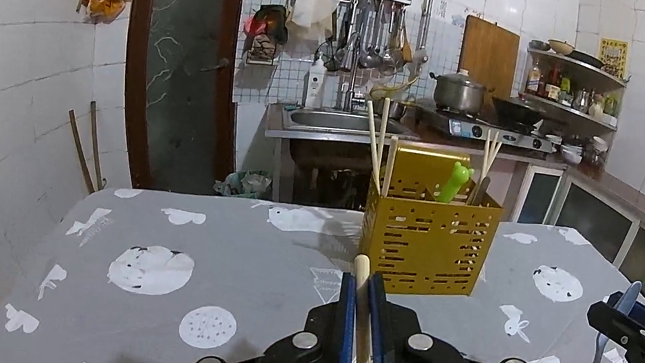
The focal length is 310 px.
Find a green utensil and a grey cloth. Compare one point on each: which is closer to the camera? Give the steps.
Green utensil: pixel (461, 174), depth ≈ 29.8 cm
Grey cloth: pixel (255, 270), depth ≈ 35.7 cm
Compare the depths: 29.8 < 35.7
Answer: green utensil
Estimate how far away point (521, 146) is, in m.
1.343
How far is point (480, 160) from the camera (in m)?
1.304
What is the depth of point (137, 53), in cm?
110.6
